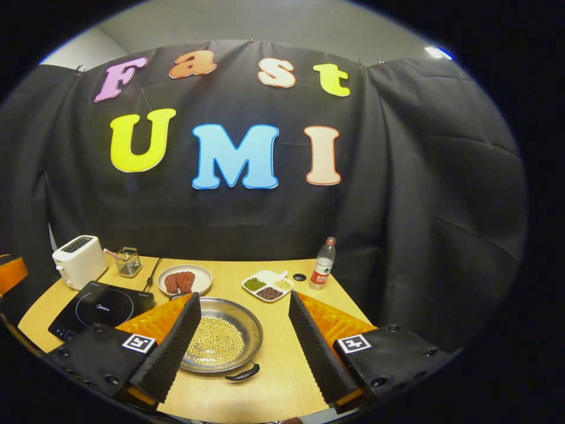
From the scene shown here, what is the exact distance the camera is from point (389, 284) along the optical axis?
0.709 meters

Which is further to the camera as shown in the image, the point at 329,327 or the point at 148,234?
the point at 148,234

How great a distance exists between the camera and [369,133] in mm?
787

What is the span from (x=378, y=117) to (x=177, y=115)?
3.146 ft

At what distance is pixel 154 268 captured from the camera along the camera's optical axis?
60.9cm

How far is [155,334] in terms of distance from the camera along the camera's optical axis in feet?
0.194

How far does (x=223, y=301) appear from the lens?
44.9 cm

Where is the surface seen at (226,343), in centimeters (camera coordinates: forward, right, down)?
(35.2, -12.2, 37.8)

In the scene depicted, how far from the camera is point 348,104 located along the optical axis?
30.03 inches

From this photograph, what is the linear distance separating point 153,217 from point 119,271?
0.319m

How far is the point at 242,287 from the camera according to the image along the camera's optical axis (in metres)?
0.621

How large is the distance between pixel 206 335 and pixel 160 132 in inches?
33.67

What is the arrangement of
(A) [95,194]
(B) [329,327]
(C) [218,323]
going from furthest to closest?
(A) [95,194] > (C) [218,323] > (B) [329,327]

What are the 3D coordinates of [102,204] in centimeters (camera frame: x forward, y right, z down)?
(59.0, -84.4, -4.9)

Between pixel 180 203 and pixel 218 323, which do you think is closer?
pixel 218 323

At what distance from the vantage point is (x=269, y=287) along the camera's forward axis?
2.041 ft

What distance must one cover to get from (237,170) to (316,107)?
49.7 cm
